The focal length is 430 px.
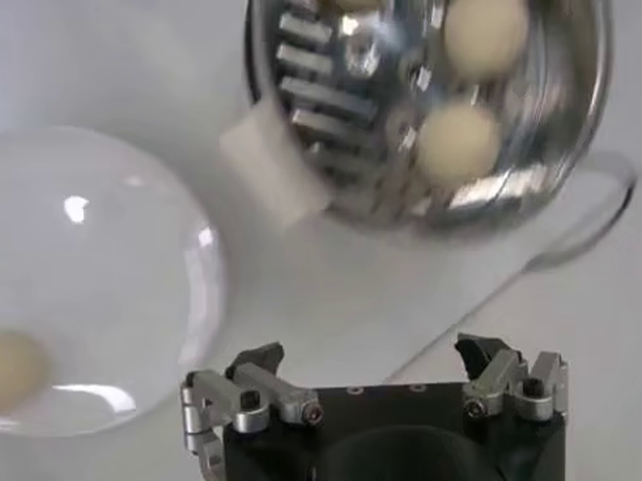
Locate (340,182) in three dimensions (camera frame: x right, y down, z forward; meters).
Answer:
(0.018, -0.050, 0.377)

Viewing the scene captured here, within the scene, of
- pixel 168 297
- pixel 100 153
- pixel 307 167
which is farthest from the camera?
pixel 168 297

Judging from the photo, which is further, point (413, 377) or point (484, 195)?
point (413, 377)

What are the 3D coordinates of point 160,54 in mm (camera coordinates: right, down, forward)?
(-165, -192, 458)

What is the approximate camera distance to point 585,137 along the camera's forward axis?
0.355m

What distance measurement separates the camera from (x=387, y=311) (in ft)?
1.892

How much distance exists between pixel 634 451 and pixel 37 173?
3.315ft

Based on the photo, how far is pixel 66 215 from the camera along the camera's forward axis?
0.455 metres

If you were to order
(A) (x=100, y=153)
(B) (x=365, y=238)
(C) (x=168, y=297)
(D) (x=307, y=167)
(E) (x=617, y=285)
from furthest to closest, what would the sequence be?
(E) (x=617, y=285) > (B) (x=365, y=238) > (C) (x=168, y=297) > (A) (x=100, y=153) > (D) (x=307, y=167)

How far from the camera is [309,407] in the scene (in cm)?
14.6

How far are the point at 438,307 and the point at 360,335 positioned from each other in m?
0.120

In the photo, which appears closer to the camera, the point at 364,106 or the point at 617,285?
the point at 364,106

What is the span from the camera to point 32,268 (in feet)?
1.495

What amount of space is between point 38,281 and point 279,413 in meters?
0.414

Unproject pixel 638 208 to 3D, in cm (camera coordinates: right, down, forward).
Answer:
(50.1, -5.1, 64.2)

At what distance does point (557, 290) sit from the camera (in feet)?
2.071

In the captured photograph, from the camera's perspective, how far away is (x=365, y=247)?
55.4 centimetres

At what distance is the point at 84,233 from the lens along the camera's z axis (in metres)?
0.462

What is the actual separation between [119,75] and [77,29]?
0.171 ft

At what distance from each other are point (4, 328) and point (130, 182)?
197mm

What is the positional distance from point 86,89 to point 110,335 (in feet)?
0.846

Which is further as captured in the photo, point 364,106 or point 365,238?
point 365,238

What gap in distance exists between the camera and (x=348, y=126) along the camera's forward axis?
1.214ft
